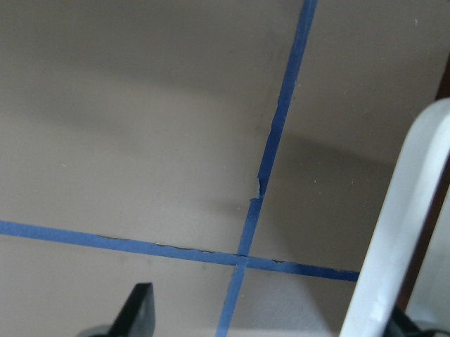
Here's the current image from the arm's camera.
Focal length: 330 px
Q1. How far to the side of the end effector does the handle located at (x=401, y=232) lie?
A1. Right by 6.1 centimeters

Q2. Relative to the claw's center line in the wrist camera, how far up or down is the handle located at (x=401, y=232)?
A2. Up by 3.4 centimeters

